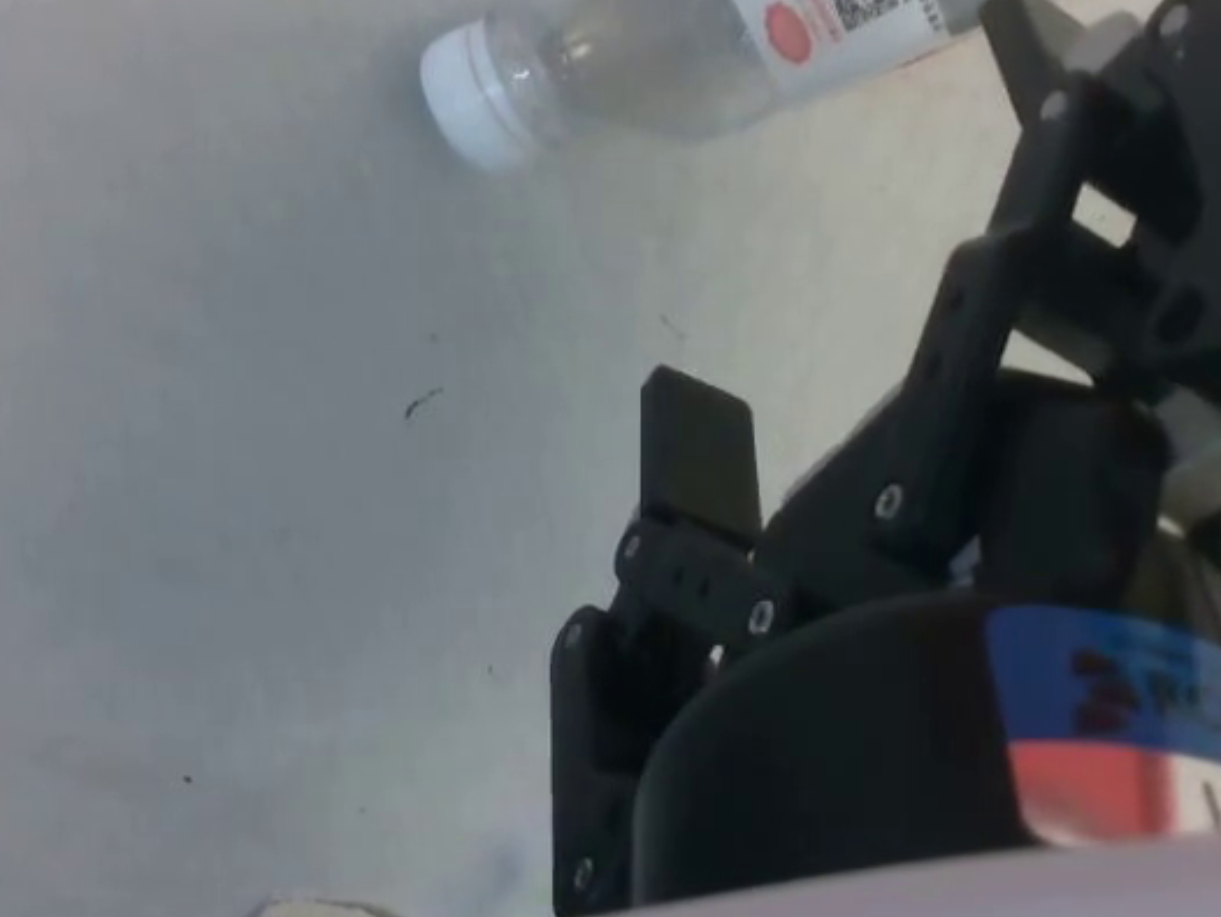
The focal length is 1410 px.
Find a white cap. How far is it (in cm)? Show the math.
Position in the image: (463, 84)
Edge pixels: (444, 35), (506, 170)
Size in the image = sqrt((506 - 444)^2 + (170 - 35)^2) = 149 px
True size ≈ 3.2 cm
Depth = focal length * true size / size in the image = 1410 * 3.2 / 149 = 30.3 cm
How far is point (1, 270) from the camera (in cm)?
38.4
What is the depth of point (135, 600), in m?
0.472
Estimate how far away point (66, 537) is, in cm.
45.1
